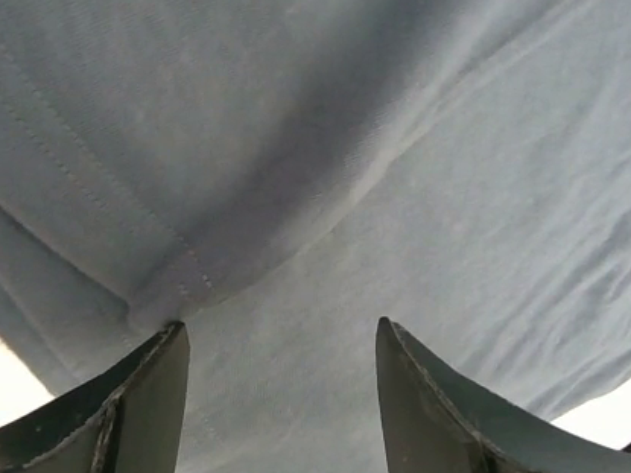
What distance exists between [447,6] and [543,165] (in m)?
0.070

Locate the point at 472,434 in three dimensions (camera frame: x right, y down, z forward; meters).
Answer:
(0.021, 0.026, 0.079)

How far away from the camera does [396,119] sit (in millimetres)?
161

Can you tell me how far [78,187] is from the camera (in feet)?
0.425

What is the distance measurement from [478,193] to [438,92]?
4.1 centimetres

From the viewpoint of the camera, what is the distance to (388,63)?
0.151 meters

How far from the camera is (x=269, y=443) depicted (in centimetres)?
20.7

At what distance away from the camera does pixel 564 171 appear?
0.667 feet

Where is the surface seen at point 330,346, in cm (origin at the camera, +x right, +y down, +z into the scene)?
(0.5, 3.6, 19.5)

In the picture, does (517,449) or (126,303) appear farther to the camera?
(126,303)

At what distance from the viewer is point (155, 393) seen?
109 mm

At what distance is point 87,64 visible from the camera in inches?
4.66

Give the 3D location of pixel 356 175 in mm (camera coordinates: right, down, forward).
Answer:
(11, -17, 164)

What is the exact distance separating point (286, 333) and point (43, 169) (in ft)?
0.289

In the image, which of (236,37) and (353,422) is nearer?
(236,37)

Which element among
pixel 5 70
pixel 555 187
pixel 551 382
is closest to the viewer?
pixel 5 70

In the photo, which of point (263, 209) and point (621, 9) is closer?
point (263, 209)

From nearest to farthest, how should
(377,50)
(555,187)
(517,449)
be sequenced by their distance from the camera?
1. (517,449)
2. (377,50)
3. (555,187)

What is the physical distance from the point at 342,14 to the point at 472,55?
0.042 m

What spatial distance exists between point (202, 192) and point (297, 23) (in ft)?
0.147

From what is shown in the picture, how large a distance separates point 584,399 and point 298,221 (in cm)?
20.8

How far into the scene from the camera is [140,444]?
9.7cm

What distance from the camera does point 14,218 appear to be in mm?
127
